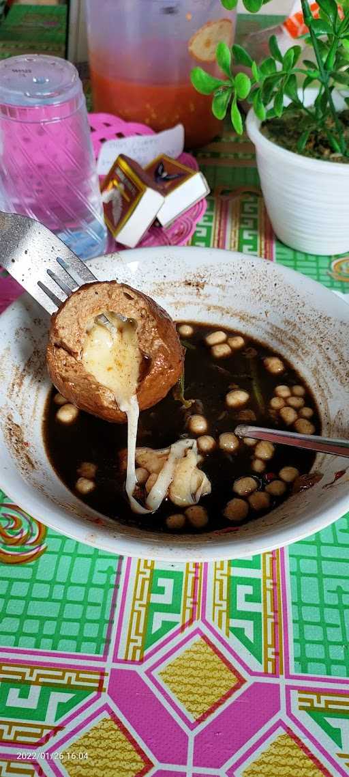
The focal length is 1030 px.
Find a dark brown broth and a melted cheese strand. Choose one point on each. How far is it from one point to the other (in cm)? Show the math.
Dark brown broth: at (174, 428), depth ~ 51.7 cm
Melted cheese strand: at (131, 451), depth ~ 48.8 cm
Difference across the image ~ 2.2 cm
Depth difference = 51.7 - 48.8 = 2.9 cm
Straight-line distance = sqrt(difference across the image**2 + depth difference**2) = sqrt(2.2**2 + 2.9**2) = 3.6 cm
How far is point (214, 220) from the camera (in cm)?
66.6
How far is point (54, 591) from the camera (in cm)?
47.2
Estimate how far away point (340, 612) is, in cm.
46.9
